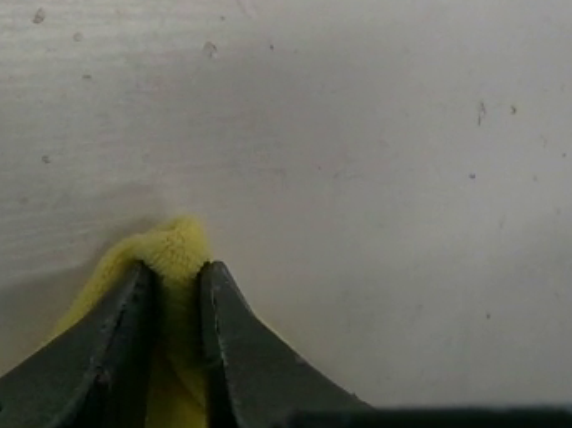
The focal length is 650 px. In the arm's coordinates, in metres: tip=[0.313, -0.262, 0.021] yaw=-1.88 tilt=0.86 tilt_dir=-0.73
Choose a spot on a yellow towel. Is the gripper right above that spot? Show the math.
Yellow towel: at (175, 250)
Going straight down, the gripper lands at: (178, 270)
Offset right in the image ≈ 0.000 m
Offset up in the image ≈ 0.004 m
Image right, in the arm's axes = (cos(yaw), sin(yaw)) = (cos(-1.88), sin(-1.88)) = (-0.304, -0.953)
Image up, in the arm's axes = (-sin(yaw), cos(yaw)) = (0.953, -0.304)
Move = offset right × image right + offset up × image up = 0.000 × (-0.304, -0.953) + 0.004 × (0.953, -0.304) = (0.004, -0.001) m
Target = tip + move = (0.313, -0.262) + (0.004, -0.001) = (0.317, -0.263) m
Length of the move = √(0.004² + (-0.001)²) = 0.004 m
Lined up (within 0.02 m)? 0.004 < 0.02, so yes
